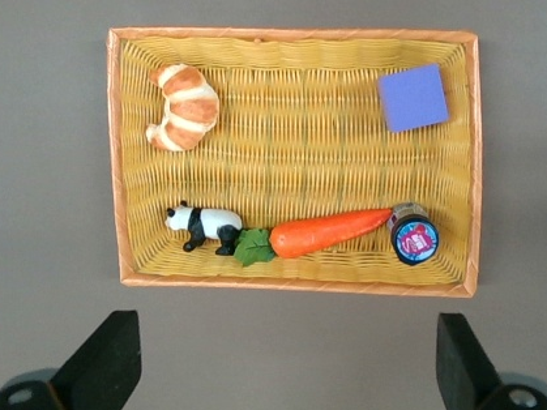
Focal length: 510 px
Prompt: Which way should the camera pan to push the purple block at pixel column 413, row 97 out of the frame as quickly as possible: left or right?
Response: Left

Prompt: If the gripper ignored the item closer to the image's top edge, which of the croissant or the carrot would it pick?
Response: The carrot

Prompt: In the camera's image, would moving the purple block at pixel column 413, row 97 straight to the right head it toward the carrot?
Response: No

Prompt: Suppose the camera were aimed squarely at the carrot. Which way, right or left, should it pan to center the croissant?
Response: Left

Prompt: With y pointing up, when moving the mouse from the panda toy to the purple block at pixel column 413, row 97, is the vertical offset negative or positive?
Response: Positive

